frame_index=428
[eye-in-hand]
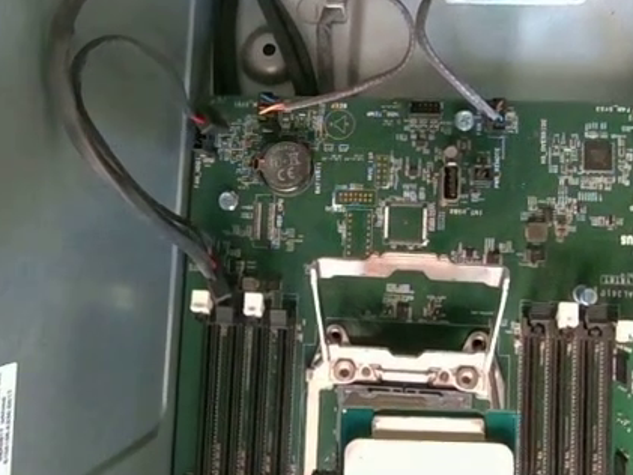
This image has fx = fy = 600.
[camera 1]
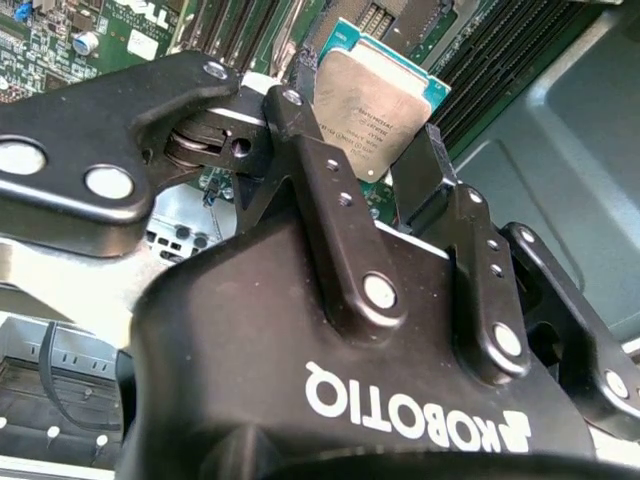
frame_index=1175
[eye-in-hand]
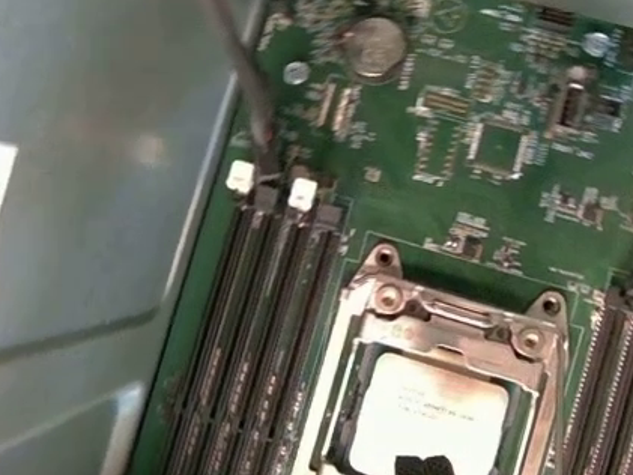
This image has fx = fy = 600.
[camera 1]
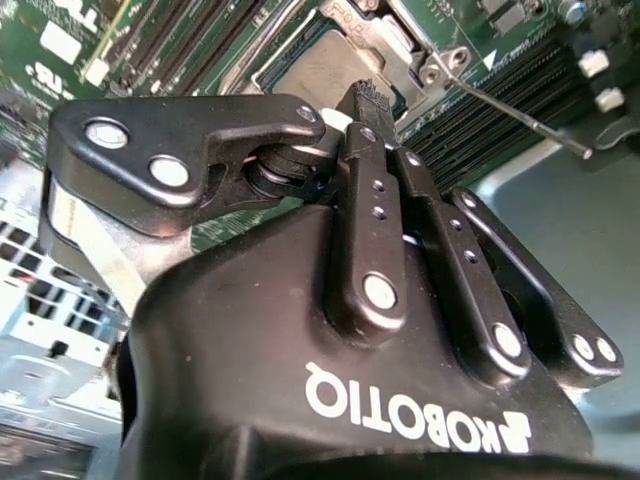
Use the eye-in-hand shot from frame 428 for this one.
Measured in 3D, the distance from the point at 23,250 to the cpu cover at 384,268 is 9.9 cm.
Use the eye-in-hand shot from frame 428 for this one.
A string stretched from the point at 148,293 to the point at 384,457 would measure 11.1 cm.
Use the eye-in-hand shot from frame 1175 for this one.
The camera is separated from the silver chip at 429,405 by 18.6 cm.
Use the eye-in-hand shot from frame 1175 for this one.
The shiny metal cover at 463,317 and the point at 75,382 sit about 11.2 cm from each other.
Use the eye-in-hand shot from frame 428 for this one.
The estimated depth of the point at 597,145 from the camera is 22.6 cm.
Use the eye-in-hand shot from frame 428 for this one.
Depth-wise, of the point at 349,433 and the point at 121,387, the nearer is the point at 349,433.
